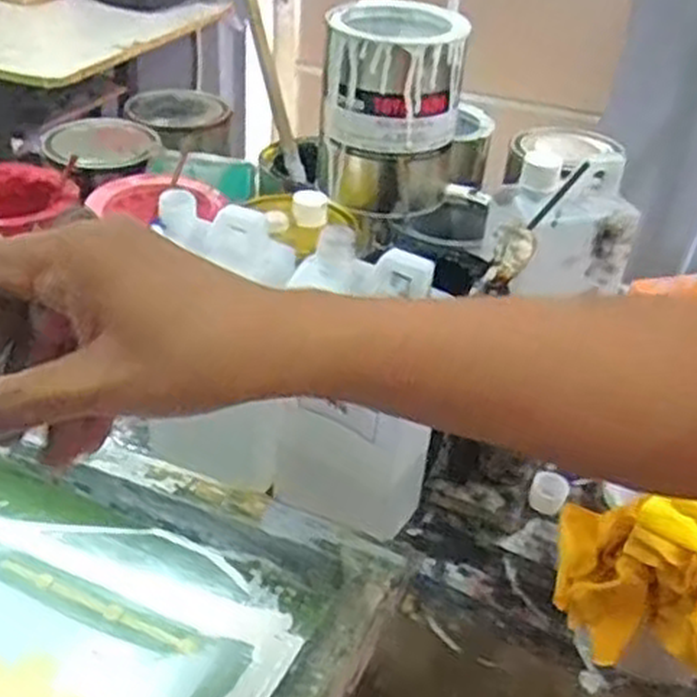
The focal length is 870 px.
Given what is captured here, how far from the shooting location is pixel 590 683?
1.787 feet

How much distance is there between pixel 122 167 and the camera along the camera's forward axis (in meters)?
0.766

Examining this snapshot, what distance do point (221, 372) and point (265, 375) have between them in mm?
17

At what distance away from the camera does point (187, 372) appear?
328 mm

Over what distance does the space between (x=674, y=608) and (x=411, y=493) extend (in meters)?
0.201

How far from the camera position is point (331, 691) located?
441mm

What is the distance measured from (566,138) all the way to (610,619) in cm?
50.4

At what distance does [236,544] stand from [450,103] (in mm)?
362

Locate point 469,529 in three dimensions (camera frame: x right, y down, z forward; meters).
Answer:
(0.088, 0.133, 0.636)

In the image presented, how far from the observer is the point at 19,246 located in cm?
31.7

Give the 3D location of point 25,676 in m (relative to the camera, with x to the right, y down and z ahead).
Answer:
(-0.182, 0.184, 0.486)

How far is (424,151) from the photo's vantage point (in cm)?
66.4

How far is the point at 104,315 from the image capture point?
322 millimetres

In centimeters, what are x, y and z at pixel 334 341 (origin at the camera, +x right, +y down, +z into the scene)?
(-0.5, -0.3, 33.4)

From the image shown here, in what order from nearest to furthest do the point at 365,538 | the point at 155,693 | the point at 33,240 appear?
the point at 33,240
the point at 155,693
the point at 365,538

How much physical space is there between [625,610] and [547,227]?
259 mm

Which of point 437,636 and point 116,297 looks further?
point 437,636

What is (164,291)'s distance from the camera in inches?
12.91

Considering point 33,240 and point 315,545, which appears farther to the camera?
point 315,545

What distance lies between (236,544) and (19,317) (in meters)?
0.258

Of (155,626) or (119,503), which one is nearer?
(155,626)

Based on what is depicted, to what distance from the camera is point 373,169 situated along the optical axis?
0.673 meters

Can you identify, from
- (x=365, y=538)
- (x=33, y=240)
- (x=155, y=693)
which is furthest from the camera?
(x=365, y=538)
